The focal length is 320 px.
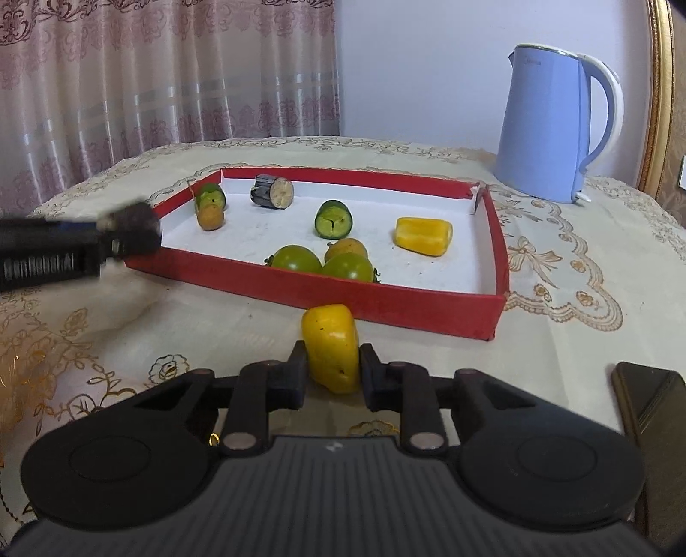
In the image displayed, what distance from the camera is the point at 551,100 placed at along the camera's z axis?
1.040ft

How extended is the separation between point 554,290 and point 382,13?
1284mm

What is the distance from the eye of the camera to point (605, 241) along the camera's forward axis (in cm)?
28.1

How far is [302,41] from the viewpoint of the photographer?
3.562 feet

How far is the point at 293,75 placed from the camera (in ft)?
3.765

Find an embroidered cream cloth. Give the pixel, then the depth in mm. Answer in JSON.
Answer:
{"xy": [570, 291], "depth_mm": 212}

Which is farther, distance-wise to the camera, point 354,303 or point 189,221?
point 189,221

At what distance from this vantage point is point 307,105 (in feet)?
4.155

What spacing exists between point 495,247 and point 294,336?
0.161 metres

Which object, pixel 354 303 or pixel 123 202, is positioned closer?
pixel 354 303

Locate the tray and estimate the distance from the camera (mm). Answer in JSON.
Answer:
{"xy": [385, 300], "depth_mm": 179}

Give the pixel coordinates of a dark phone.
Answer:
(651, 406)

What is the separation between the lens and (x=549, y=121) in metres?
0.333

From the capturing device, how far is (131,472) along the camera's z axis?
4.0 centimetres

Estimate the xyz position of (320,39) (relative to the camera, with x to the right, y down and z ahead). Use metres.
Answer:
(-0.056, -1.024, 1.135)

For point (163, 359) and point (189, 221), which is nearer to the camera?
point (163, 359)

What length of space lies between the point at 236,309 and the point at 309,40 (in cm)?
135.4

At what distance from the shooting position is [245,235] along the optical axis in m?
0.293

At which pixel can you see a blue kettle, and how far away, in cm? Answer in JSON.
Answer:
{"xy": [556, 125], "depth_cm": 32.9}

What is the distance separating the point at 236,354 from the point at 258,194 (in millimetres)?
199

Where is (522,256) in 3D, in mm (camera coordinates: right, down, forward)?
(171, -14, 254)
